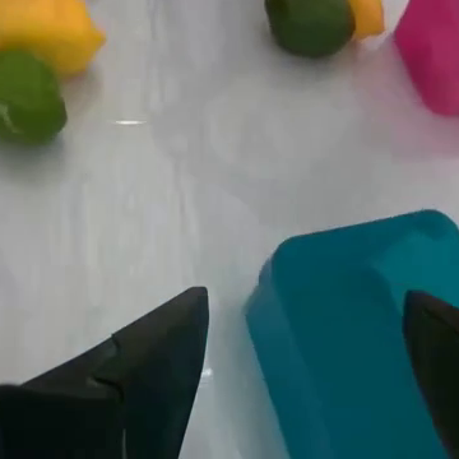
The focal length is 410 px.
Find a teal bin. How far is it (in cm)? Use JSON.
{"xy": [341, 273], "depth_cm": 27.6}
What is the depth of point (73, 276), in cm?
22.0
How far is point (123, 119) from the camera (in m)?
0.271
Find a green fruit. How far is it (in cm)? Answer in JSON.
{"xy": [12, 84], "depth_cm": 20.5}
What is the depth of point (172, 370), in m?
0.075
